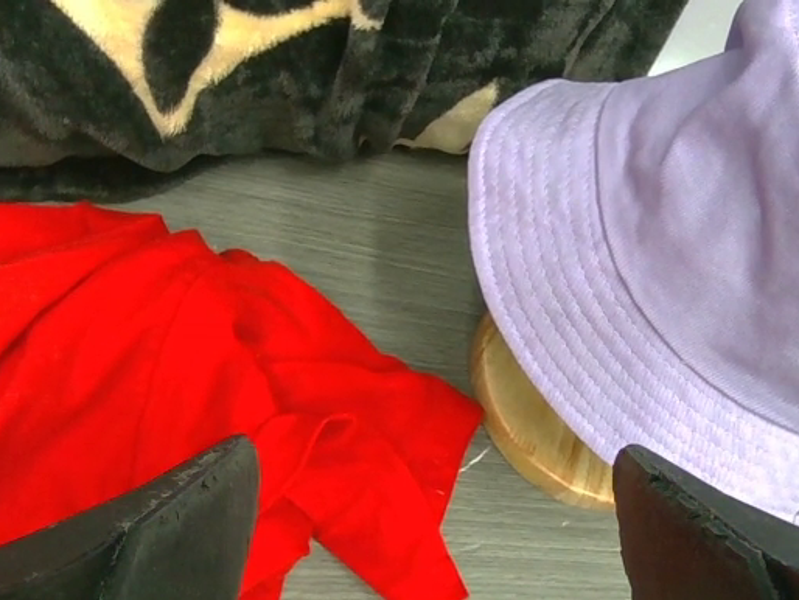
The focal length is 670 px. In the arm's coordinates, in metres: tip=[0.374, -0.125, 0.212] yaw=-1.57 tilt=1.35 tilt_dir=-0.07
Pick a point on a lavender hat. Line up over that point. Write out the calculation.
Lavender hat: pixel (788, 265)
Going straight down, the gripper lands at: (305, 592)
Error right in the image: about 0.104 m
Error up in the image: about 0.067 m
Image right, in the arm's axes = (cos(yaw), sin(yaw)) = (cos(-1.57), sin(-1.57)) = (0.001, -1.000)
Image up, in the arm's axes = (-sin(yaw), cos(yaw)) = (1.000, 0.001)
Move = error right * image right + error up * image up = 0.104 * (0.001, -1.000) + 0.067 * (1.000, 0.001) = (0.067, -0.104) m
Goal = tip + move = (0.374, -0.125) + (0.067, -0.104) = (0.441, -0.229) m
Length of the move = sqrt(0.067^2 + (-0.104)^2) = 0.124 m
Lined up to begin with (within 0.02 m)? 0.124 >= 0.02, so no
